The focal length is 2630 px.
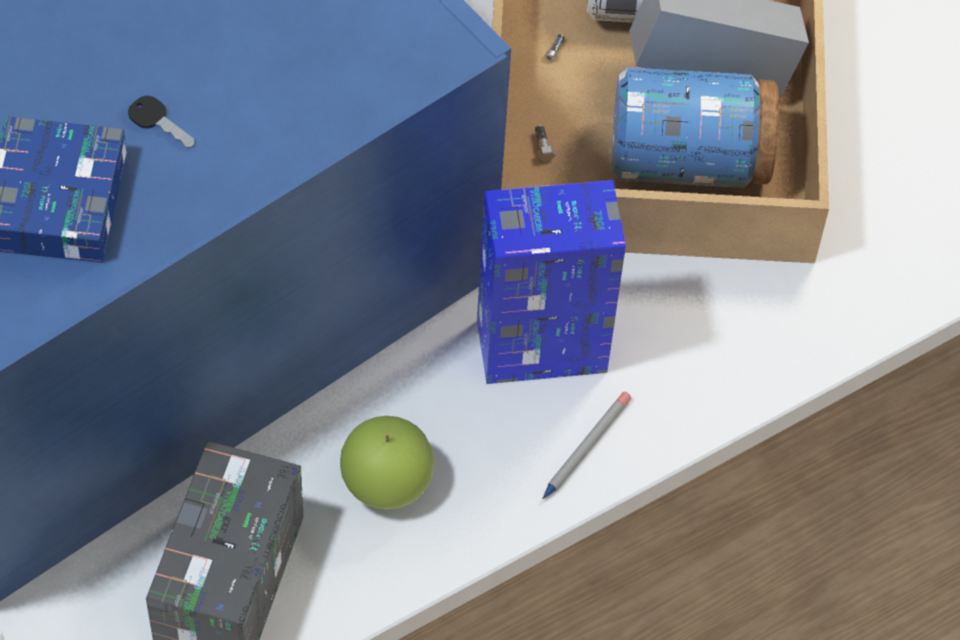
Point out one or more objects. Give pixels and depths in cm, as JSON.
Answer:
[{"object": "jar", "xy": [694, 128], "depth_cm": 199.8}]

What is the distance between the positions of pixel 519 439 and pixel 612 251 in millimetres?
187

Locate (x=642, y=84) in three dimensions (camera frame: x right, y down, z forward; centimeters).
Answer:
(12.4, -18.0, 200.8)

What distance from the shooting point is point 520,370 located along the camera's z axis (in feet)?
6.418

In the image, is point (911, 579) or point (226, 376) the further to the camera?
point (911, 579)

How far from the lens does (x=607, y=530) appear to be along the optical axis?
271.7 cm

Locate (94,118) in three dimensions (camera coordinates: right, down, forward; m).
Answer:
(-0.256, -0.134, 1.744)

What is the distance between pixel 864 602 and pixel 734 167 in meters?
0.810

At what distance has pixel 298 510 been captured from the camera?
6.144 ft

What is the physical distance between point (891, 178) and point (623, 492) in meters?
0.362

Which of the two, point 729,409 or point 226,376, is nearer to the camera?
point 226,376

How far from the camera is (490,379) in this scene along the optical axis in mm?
1962

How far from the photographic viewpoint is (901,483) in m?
2.759

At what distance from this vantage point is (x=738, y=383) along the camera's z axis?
1976mm

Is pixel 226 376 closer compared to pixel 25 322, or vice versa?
pixel 25 322

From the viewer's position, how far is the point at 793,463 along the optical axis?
276.7 centimetres

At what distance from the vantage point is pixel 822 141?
2005 millimetres

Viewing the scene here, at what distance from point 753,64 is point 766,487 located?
78.6cm
